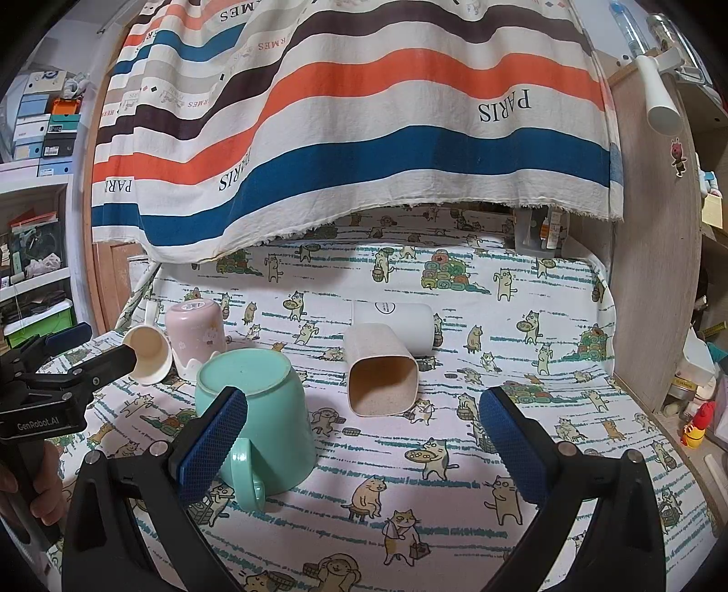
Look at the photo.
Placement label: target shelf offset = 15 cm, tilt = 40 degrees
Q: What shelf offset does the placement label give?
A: It gives 15 cm.
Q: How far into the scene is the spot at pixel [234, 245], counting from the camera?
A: 0.388 meters
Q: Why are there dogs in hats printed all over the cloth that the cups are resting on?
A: The animals printed on that cloth look like cartoon cats, not dogs.
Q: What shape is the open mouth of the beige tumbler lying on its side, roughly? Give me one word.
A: Square
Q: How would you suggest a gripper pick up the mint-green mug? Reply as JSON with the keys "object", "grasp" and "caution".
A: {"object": "mint-green mug", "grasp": "close the jaws gently around the sides of the body, or pinch the handle", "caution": "avoid knocking the nearby cups and do not squeeze too hard"}
